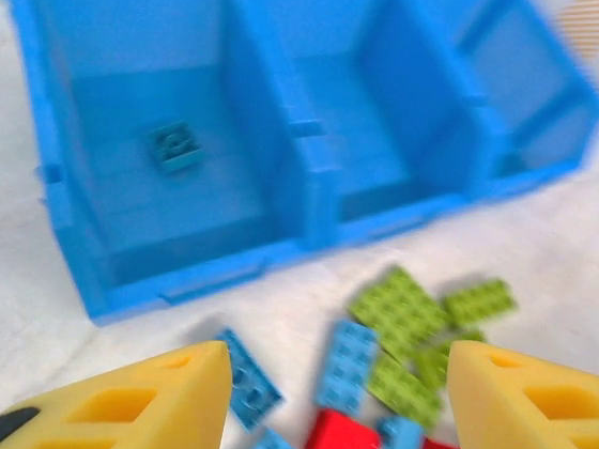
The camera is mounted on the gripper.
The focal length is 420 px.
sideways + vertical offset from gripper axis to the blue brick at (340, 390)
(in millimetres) It's 3mm right and 180mm down in the gripper's frame.
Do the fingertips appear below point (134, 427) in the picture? No.
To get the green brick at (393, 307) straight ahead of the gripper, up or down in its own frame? Move down.
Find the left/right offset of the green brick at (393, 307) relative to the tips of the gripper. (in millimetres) 47mm right, more or less.
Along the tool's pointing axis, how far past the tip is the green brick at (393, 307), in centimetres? It's 21cm.
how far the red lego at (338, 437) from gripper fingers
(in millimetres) I estimate 220mm.
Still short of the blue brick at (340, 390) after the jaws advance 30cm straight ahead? No
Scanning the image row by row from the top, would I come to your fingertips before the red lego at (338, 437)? Yes.
